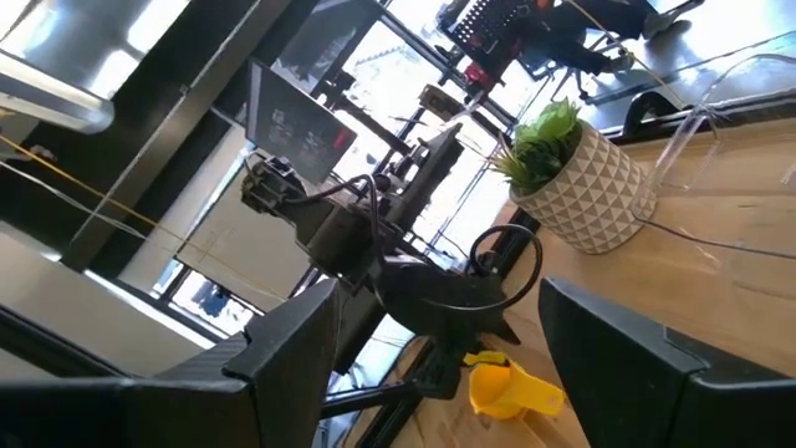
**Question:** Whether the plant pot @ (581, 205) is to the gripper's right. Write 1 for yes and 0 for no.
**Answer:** 1

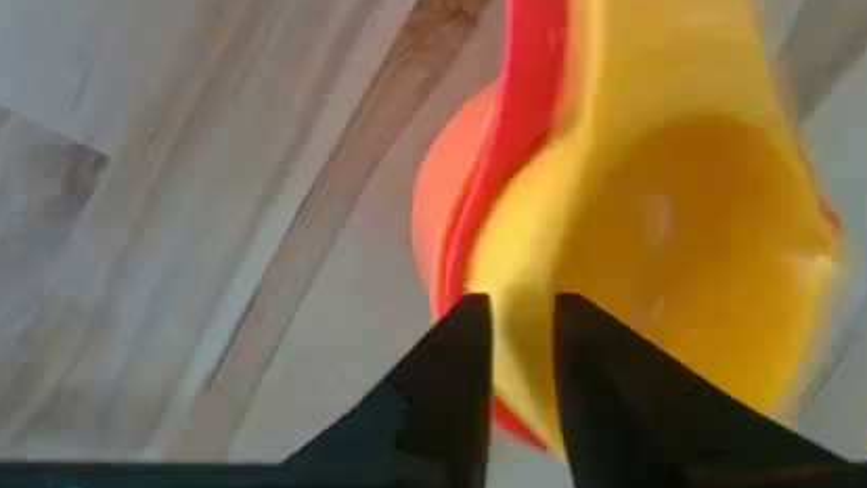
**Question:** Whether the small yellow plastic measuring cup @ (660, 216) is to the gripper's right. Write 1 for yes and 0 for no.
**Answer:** 1

